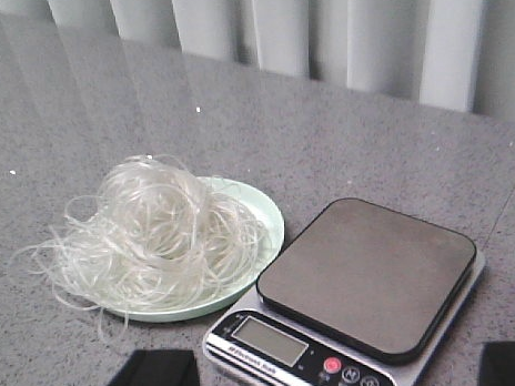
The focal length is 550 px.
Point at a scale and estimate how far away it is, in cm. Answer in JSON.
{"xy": [335, 333], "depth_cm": 38.5}
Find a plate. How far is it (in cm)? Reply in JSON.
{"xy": [259, 204], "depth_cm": 52.5}
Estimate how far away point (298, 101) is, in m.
0.720
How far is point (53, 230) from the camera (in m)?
0.527
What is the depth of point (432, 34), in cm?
68.2
